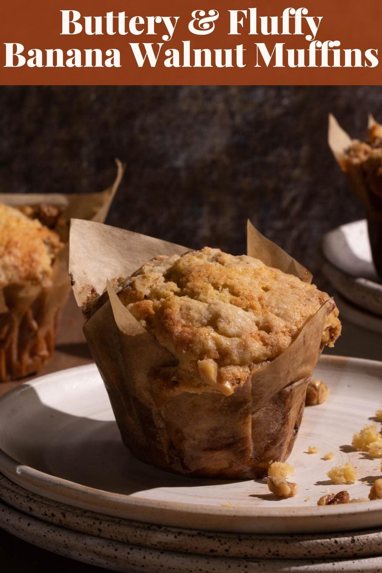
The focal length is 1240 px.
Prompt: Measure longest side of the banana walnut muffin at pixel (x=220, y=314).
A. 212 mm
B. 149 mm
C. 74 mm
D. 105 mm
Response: C. 74 mm

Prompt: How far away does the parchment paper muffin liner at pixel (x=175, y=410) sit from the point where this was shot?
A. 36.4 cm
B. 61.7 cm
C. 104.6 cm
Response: A. 36.4 cm

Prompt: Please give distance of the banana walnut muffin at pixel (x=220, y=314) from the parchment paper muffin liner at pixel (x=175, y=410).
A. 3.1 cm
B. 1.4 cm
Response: A. 3.1 cm

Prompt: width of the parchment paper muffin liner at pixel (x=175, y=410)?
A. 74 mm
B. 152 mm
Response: A. 74 mm

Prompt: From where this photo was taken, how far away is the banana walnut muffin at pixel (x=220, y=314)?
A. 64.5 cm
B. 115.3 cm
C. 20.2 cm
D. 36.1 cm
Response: D. 36.1 cm

